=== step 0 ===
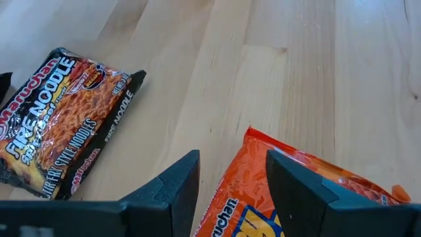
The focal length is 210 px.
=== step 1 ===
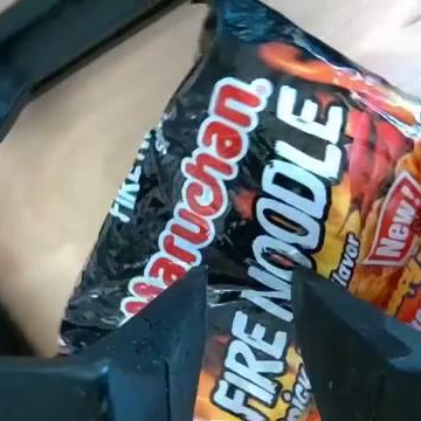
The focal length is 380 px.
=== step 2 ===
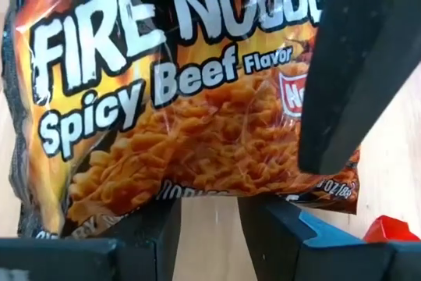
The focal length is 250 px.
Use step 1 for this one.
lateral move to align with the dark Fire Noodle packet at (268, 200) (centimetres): right by 0.5
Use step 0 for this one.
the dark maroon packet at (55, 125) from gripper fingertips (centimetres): 16.7
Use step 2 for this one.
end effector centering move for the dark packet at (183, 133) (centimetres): left by 1.0, then up by 3.4
